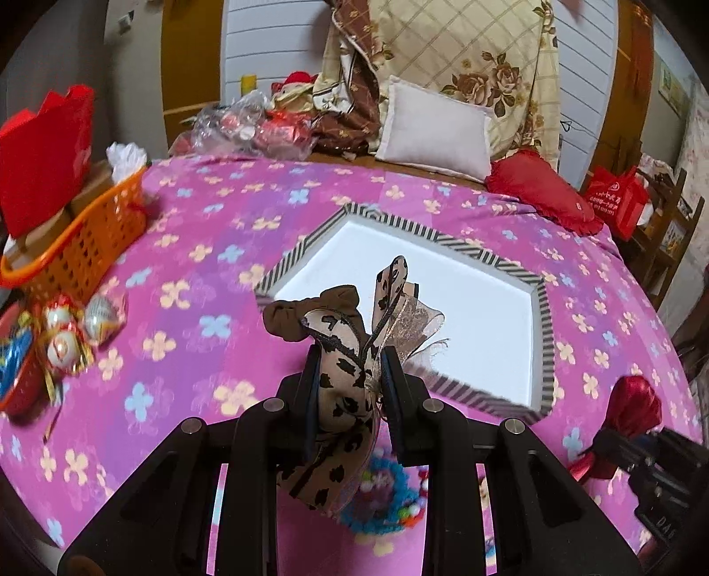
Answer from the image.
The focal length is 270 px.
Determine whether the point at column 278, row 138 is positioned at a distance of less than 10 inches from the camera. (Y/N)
N.
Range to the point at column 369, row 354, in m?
0.112 metres.
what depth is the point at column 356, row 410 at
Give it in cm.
10.0 centimetres.
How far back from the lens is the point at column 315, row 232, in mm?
351 millimetres.
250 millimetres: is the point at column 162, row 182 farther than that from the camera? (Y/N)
Y.
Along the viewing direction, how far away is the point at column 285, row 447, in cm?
6.2 centimetres.
